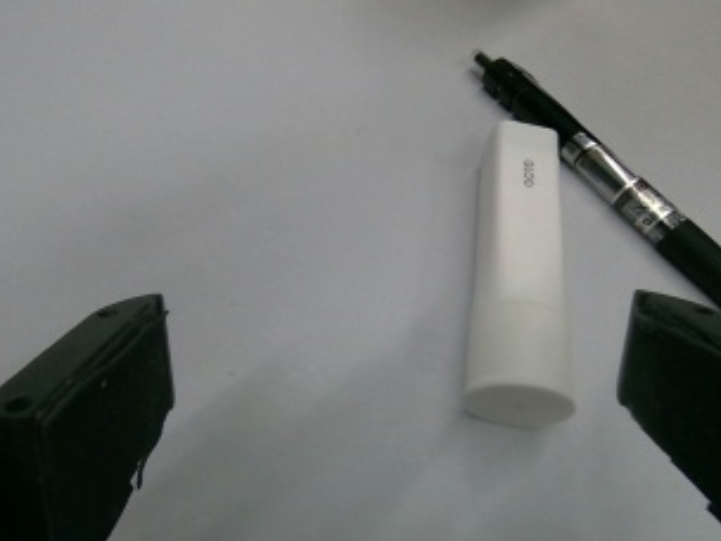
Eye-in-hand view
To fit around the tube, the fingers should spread 2cm.
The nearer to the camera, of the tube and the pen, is the tube.
